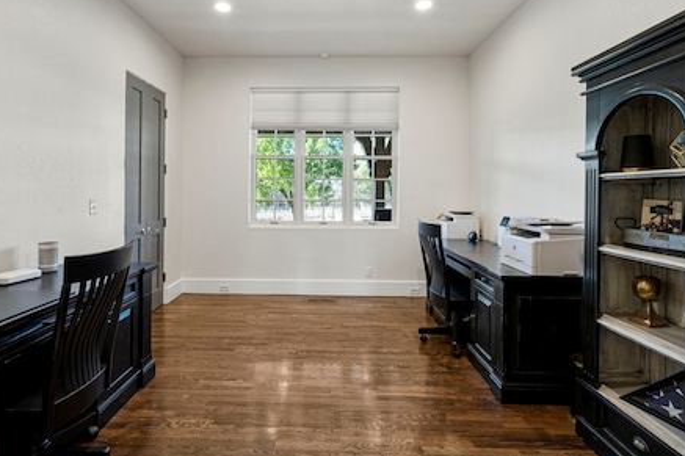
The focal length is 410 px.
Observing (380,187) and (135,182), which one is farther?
(380,187)

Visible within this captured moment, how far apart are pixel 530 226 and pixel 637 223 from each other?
2.15ft

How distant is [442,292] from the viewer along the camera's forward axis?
3500 millimetres

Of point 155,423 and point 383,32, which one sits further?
point 383,32

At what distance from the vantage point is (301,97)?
4.97m

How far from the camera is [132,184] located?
3.67m

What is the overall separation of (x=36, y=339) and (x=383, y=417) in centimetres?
190

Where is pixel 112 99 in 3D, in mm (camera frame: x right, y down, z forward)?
(-1962, -1097, 3238)

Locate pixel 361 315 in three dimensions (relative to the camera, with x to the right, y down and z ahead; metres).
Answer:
(0.18, 0.90, 4.43)

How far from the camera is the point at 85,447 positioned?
6.67ft

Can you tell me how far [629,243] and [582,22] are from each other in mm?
1591

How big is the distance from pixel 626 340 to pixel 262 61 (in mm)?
4446

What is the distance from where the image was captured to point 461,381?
10.1 ft

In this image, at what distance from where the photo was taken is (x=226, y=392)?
9.13 ft

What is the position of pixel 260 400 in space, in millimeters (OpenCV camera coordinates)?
(-534, 1089, 2704)

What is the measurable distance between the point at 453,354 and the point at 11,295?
3041mm

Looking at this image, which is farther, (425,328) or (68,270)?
(425,328)

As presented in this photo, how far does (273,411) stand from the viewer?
2590 millimetres

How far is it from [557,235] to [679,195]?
2.38 feet

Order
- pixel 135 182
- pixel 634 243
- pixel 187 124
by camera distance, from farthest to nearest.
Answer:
pixel 187 124, pixel 135 182, pixel 634 243

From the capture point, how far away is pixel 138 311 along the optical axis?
2.76 metres

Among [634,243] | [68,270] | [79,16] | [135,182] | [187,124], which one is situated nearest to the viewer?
[68,270]

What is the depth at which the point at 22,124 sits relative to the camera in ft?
7.53
